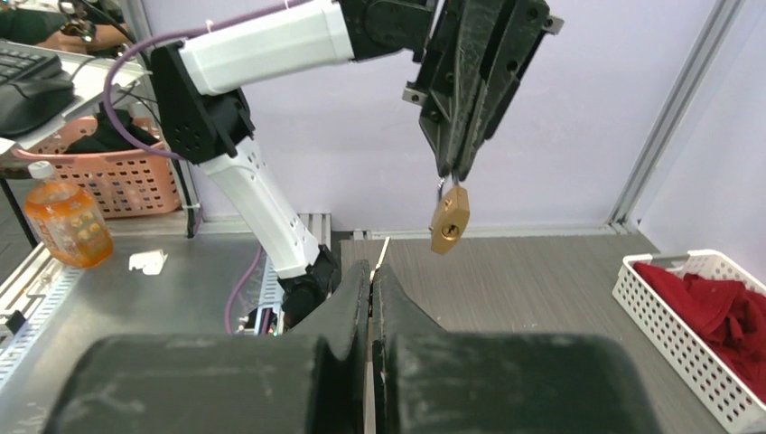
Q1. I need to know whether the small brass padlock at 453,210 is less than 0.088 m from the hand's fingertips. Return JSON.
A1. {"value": true}

